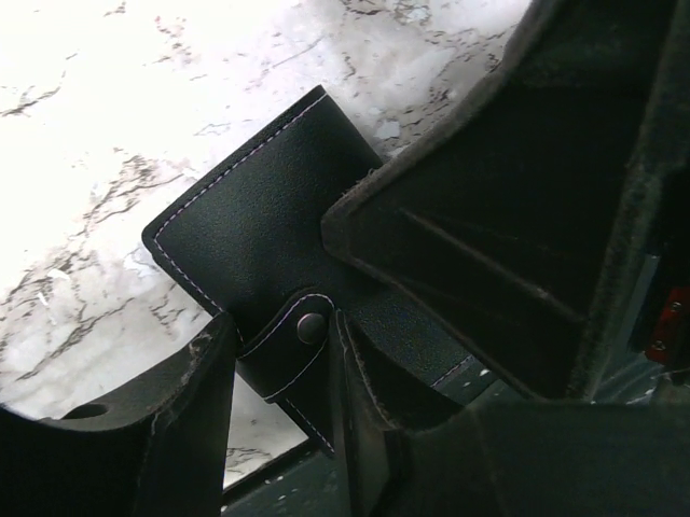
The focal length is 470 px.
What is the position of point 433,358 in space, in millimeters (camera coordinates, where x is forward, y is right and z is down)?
(172, 32, 36)

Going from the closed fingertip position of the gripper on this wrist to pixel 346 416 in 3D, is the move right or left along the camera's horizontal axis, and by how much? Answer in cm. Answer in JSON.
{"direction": "right", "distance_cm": 1.9}

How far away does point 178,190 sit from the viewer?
0.15 meters

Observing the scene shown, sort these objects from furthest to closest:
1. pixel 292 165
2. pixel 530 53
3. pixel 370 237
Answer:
pixel 292 165 → pixel 370 237 → pixel 530 53

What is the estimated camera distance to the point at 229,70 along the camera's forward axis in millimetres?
145

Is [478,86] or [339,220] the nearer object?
[478,86]

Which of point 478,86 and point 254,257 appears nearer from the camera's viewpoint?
point 478,86

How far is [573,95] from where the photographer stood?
0.07 m

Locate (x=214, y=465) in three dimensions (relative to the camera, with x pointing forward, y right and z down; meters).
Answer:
(0.097, -0.028, 0.045)

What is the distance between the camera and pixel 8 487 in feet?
0.11

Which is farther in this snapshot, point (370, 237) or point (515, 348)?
point (370, 237)

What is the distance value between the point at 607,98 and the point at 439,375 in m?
0.13

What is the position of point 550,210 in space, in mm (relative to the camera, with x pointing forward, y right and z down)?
(82, 35, -8)

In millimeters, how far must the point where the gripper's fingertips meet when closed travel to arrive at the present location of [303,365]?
16

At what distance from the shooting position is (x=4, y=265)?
0.461 ft

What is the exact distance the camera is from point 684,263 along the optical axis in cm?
8.3

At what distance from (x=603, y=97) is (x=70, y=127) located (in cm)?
14.1

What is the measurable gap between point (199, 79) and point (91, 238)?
0.204 feet

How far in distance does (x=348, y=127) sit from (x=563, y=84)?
0.09m

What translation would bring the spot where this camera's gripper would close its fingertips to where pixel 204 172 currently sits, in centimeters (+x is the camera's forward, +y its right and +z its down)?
(0.1, -2.7, -4.8)

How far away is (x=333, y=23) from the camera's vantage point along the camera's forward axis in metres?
0.15

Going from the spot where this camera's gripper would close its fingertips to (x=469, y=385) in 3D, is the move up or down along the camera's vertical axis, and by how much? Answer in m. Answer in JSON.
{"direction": "down", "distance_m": 0.029}

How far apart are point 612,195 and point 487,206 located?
0.02 metres

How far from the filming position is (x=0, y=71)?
0.13 metres

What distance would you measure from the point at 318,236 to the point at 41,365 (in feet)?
0.34

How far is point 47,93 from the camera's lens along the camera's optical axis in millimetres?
135

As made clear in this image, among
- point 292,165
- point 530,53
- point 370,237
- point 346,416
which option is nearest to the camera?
point 530,53
